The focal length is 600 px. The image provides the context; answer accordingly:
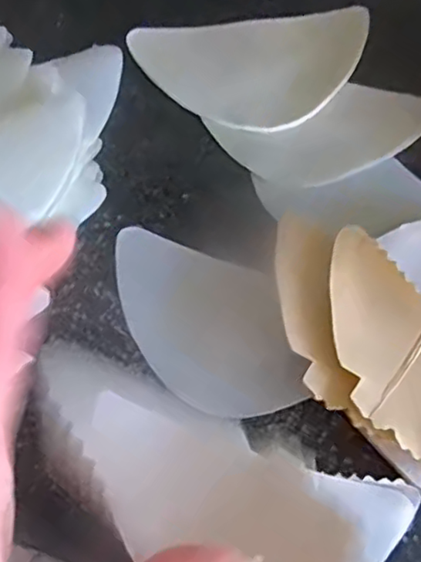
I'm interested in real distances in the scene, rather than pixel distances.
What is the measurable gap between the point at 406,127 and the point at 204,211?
0.430 feet

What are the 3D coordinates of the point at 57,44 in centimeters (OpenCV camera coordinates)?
(-9.2, -14.1, 37.0)

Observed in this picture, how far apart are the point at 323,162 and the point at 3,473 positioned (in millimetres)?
272

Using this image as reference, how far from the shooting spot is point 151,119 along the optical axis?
0.355 m

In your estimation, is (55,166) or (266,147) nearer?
(55,166)

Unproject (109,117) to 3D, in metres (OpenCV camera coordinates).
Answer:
(-0.058, -0.093, 0.351)

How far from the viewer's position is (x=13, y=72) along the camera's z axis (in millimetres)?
340

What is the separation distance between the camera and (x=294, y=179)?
1.115 feet

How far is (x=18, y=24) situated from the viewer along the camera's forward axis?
0.381 metres

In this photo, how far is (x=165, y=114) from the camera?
1.172ft

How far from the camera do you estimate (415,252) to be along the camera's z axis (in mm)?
319

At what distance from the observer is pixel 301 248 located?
31.1 centimetres

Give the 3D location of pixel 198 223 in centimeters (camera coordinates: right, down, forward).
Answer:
(-0.7, -3.1, 33.0)

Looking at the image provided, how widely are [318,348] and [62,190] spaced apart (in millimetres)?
147

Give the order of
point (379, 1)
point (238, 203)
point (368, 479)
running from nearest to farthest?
point (368, 479), point (238, 203), point (379, 1)

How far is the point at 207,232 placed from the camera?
0.328 m

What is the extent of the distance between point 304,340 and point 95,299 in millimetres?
107

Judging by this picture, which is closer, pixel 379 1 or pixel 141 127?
pixel 141 127

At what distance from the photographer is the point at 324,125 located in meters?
0.358

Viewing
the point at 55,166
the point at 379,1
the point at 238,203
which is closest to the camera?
the point at 55,166

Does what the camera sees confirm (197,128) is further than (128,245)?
Yes

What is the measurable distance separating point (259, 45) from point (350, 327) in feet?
0.636

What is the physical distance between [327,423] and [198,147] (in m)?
0.169
